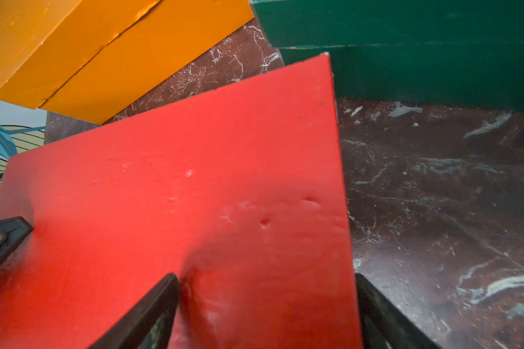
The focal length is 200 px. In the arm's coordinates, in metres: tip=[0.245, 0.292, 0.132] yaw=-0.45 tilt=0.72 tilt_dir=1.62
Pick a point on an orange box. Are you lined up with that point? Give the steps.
Orange box: at (81, 55)
Spot straight below the gripper: (263, 283)
Gap right in the picture ≈ -0.236 m
Gap up in the picture ≈ 0.195 m
Picture right, in the arm's axes = (cos(yaw), sin(yaw)) = (cos(-0.45), sin(-0.45)) = (0.900, -0.435)
Picture up, in the arm's axes = (-sin(yaw), cos(yaw)) = (0.435, 0.900)
Move = gap right * picture right + gap up * picture up = -0.236 * (0.900, -0.435) + 0.195 * (0.435, 0.900) = (-0.128, 0.278) m
Target = tip + move = (0.245, 0.292) + (-0.128, 0.278) = (0.117, 0.570) m
Length of the move = sqrt((-0.128)^2 + 0.278^2) = 0.306 m
Lined up (within 0.02 m)? 0.306 >= 0.02, so no
